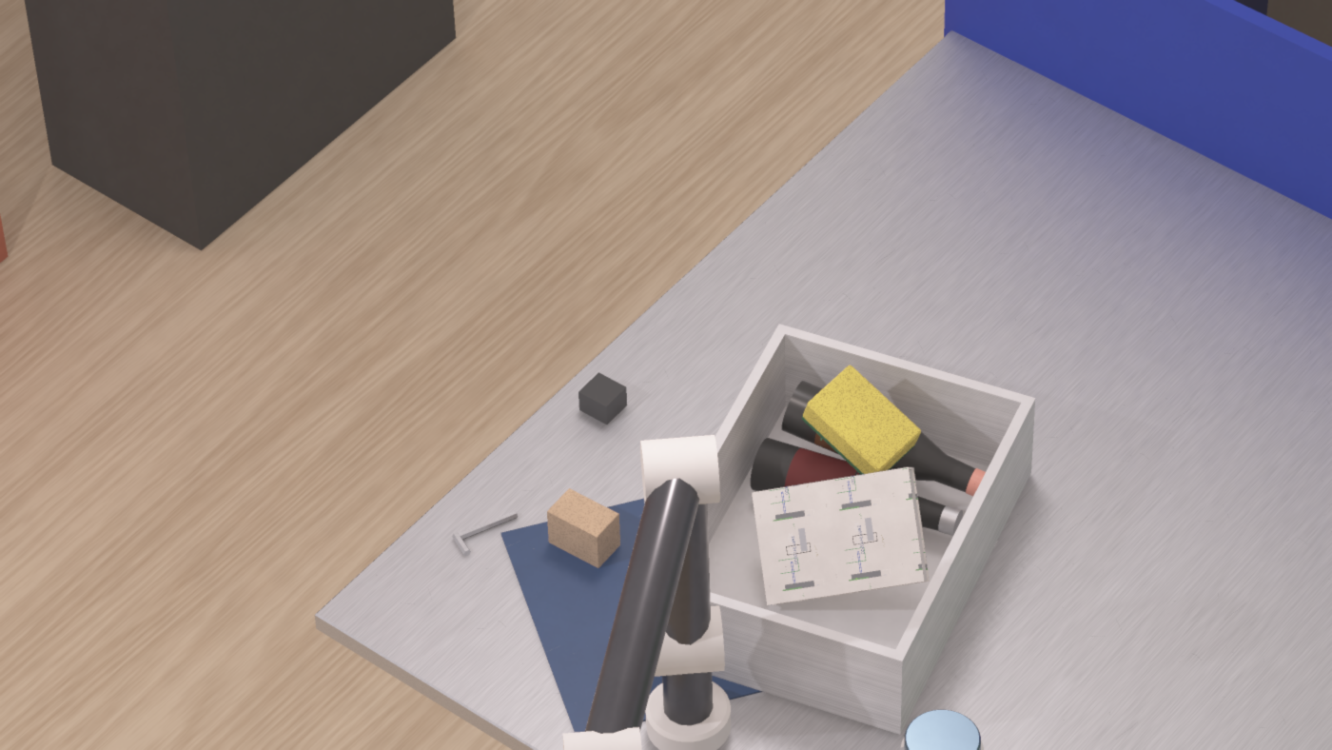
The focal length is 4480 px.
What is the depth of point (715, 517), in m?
4.87
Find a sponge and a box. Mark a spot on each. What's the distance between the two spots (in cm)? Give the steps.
Sponge: pixel (860, 423), depth: about 481.7 cm
Box: pixel (583, 527), depth: about 483.0 cm
Offset across the image: about 31.9 cm
Depth offset = 483.0 - 481.7 = 1.3 cm
Total distance = sqrt(offset across the image^2 + depth offset^2) = sqrt(31.9^2 + 1.3^2) = 31.9 cm
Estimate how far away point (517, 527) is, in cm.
490.6
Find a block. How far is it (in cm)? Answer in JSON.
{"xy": [602, 398], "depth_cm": 499.6}
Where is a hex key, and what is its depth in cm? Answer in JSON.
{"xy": [480, 528], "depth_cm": 489.7}
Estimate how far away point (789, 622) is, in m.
4.64
